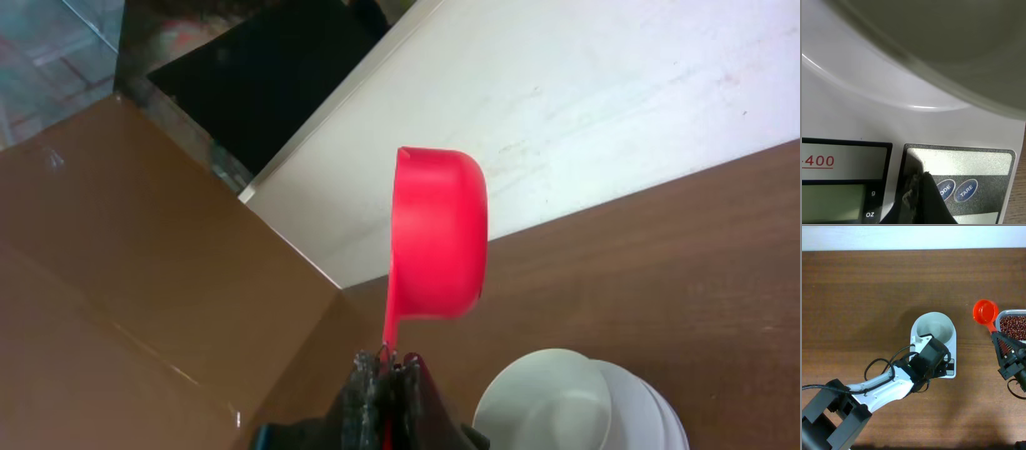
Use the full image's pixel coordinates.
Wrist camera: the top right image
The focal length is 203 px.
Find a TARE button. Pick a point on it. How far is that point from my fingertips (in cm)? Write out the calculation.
Where the fingertips would meet: pixel (922, 183), depth ≈ 9.5 cm
TARE button: pixel (966, 188), depth ≈ 11.0 cm
Forward = object depth - fingertip depth = 11.0 - 9.5 = 1.5 cm
Right of the fingertips ≈ 2.4 cm
Down from the fingertips ≈ 0.7 cm
Straight-line distance = sqrt(forward^2 + right^2 + down^2) = sqrt(1.5^2 + 2.4^2 + 0.7^2) = 2.9 cm
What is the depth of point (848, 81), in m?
0.081
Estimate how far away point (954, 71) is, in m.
0.094
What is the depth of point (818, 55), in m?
0.076
